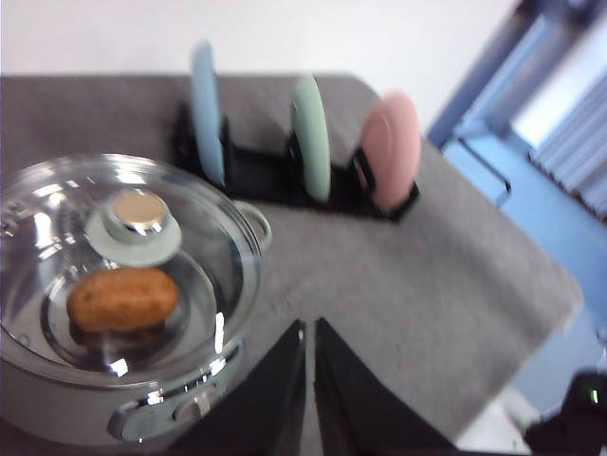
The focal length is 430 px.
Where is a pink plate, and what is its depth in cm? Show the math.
Pixel: (391, 148)
Opposite edges: (382, 99), (403, 199)
Size in pixels = sqrt((403 - 382)^2 + (199 - 99)^2) = 102 px
Real size: about 16.8 cm
Depth = focal length * real size / size in pixels = 430 * 16.8 / 102 = 70.8 cm
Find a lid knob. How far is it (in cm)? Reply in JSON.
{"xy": [138, 215], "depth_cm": 33.5}
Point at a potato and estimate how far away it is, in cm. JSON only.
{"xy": [121, 299], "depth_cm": 38.9}
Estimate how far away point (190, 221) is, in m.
0.480
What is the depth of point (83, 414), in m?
0.320
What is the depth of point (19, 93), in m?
0.651
